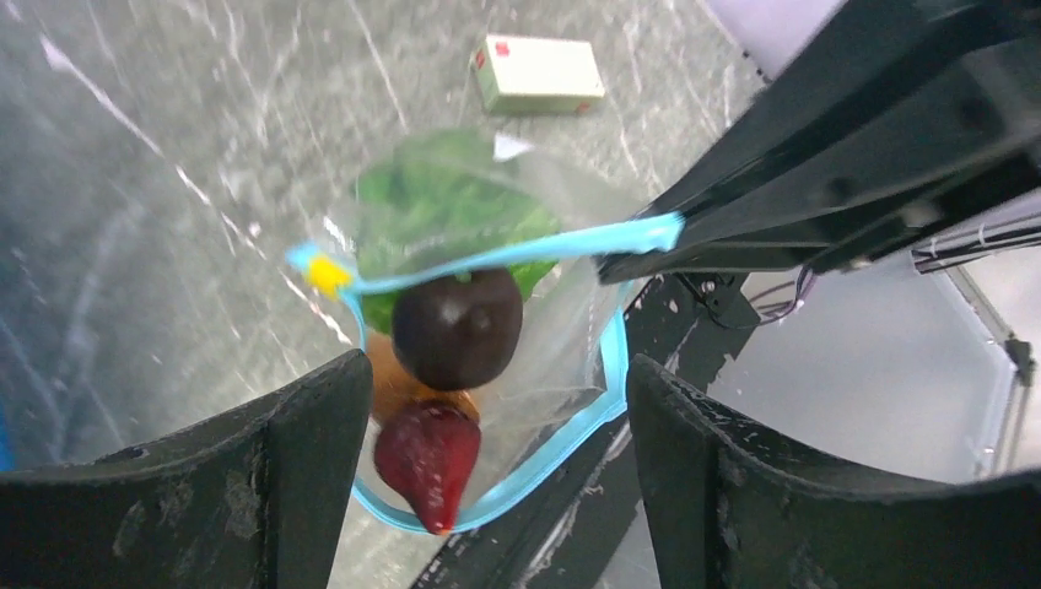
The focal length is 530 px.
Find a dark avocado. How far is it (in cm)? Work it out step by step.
Location: (457, 318)
Edge pixels: (394, 345), (522, 319)
Apparent size = √((522 - 394)² + (345 - 319)²) = 131 px
Physical size ≈ 5.7 cm
Depth = focal length × physical size / apparent size = 530 × 5.7 / 131 = 23.1 cm
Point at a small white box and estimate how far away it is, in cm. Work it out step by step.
Location: (537, 73)
Edge pixels: (475, 74), (598, 74)
Apparent size = 598 - 475 = 123 px
Physical size ≈ 11.8 cm
Depth = focal length × physical size / apparent size = 530 × 11.8 / 123 = 50.8 cm
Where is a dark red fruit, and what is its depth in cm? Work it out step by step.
Location: (427, 441)
Edge pixels: (408, 502), (442, 402)
Apparent size = √((442 - 408)² + (502 - 402)²) = 106 px
Physical size ≈ 4.6 cm
Depth = focal length × physical size / apparent size = 530 × 4.6 / 106 = 23.0 cm
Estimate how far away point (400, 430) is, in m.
0.24
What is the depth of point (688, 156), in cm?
58.0
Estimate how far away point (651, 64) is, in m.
0.59
